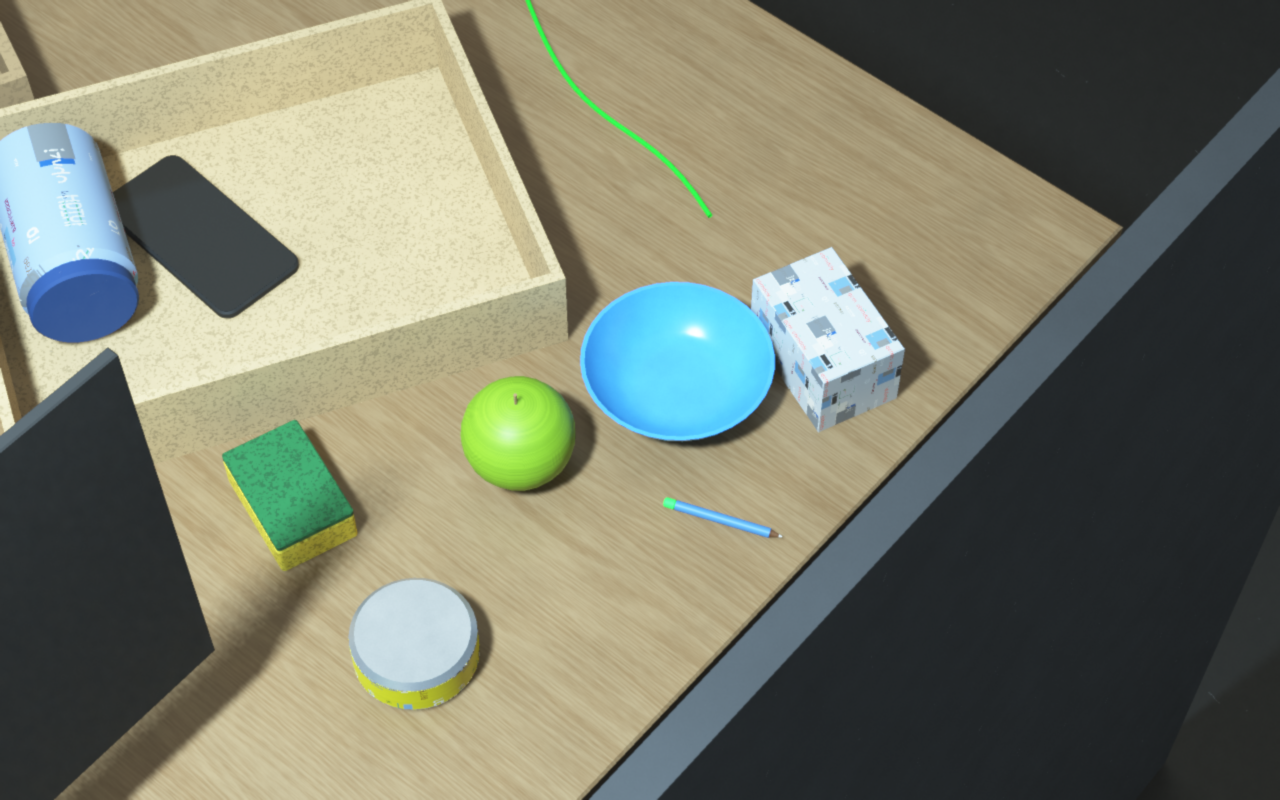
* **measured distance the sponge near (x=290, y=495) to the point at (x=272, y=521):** 0.02 m
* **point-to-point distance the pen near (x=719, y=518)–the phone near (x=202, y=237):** 0.46 m
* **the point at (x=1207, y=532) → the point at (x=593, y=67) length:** 0.61 m
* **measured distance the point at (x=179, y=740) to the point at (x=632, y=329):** 0.44 m
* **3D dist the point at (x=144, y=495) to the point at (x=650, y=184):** 0.61 m
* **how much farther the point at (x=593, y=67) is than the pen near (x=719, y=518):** 0.25 m
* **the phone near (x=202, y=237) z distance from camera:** 1.69 m
